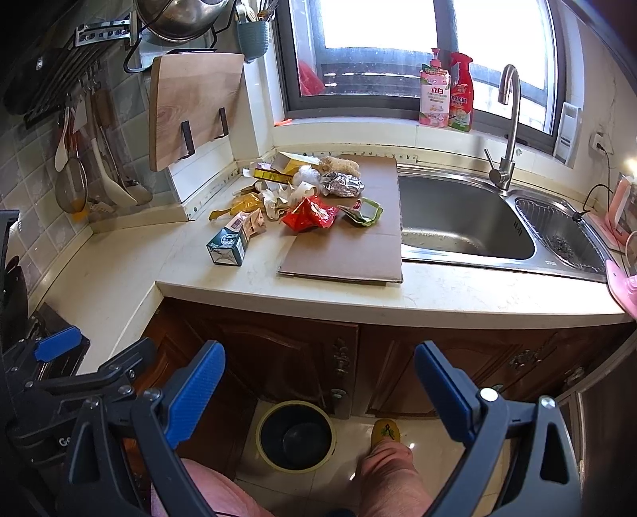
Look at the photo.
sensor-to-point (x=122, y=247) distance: 456 mm
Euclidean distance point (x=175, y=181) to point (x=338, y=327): 450 mm
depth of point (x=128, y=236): 491 mm
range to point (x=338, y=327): 326 mm
